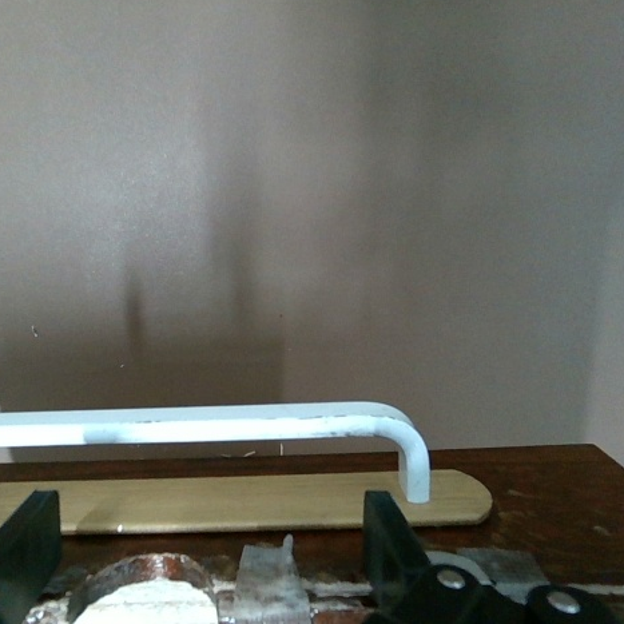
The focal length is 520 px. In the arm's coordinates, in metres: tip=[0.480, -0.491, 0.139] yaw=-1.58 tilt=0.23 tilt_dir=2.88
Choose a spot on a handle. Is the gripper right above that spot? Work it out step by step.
Handle: pixel (175, 430)
Going straight down, the gripper lands at: (241, 339)
Gap right in the picture ≈ -0.012 m
Gap up in the picture ≈ 0.021 m, after correcting for the viewing angle (in raw pixels, the point is below the landing spot)
Picture right, in the arm's axes = (cos(yaw), sin(yaw)) = (cos(-1.58), sin(-1.58)) = (-0.009, -1.000)
Picture up, in the arm's axes = (-sin(yaw), cos(yaw)) = (1.000, -0.009)
Move = gap right * picture right + gap up * picture up = -0.012 * (-0.009, -1.000) + 0.021 * (1.000, -0.009) = (0.021, 0.012) m
New position = tip + move = (0.480, -0.491) + (0.021, 0.012) = (0.501, -0.479) m
Length of the move = sqrt(0.021^2 + 0.012^2) = 0.024 m
Lined up (within 0.02 m)? 0.024 >= 0.02, so no
